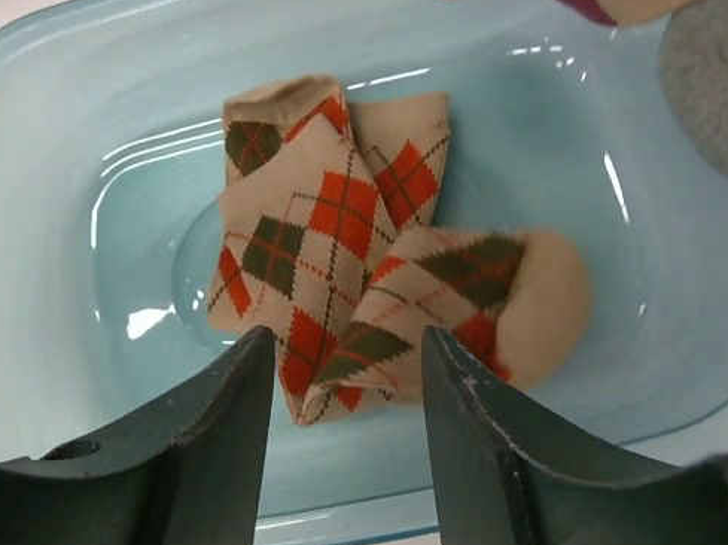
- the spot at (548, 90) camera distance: 305 millimetres
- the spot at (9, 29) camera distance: 266 millimetres
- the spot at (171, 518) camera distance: 62 millimetres
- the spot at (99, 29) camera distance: 269 millimetres
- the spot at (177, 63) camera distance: 298 millimetres
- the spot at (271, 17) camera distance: 282 millimetres
